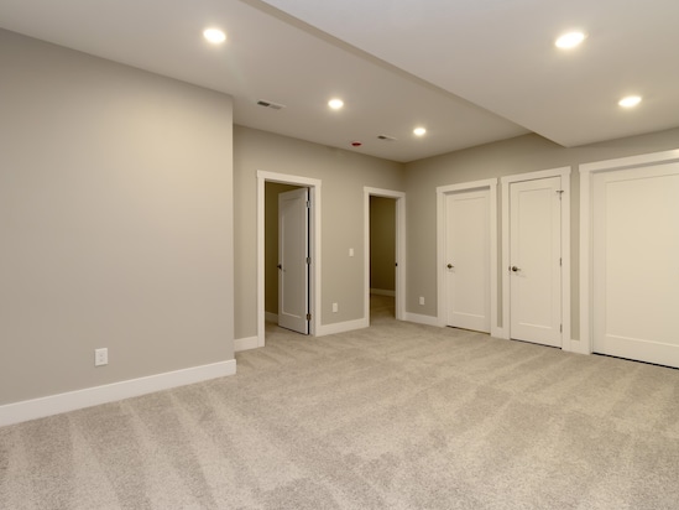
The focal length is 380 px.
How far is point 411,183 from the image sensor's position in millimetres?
6354

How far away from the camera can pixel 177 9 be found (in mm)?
2336

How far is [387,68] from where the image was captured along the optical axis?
10.2 feet

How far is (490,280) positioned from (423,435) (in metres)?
3.35

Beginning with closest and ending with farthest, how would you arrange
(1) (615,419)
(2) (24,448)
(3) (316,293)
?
(2) (24,448)
(1) (615,419)
(3) (316,293)

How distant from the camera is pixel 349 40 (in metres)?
2.25

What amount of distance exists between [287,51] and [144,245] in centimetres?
193

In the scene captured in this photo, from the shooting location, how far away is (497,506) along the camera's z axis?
181 centimetres

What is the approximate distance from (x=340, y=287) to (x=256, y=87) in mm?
3026

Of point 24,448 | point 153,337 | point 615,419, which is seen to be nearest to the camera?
point 24,448

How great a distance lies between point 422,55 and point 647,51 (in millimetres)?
1422

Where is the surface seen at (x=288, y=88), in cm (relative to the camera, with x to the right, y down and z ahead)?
(-46, -151, 346)

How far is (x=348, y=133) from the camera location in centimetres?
480

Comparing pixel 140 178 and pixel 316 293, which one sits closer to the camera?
pixel 140 178

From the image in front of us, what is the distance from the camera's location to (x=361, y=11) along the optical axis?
1.98m

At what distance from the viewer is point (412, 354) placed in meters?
4.37

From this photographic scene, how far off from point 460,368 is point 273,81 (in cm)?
324

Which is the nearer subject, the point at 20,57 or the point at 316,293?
the point at 20,57

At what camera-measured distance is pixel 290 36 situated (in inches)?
104

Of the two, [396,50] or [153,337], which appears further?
[153,337]

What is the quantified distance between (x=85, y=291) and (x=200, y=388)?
3.98ft

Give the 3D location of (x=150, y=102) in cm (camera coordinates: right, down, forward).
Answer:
(-160, -129, 321)

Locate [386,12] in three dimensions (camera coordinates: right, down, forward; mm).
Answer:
(243, -1259, 1993)
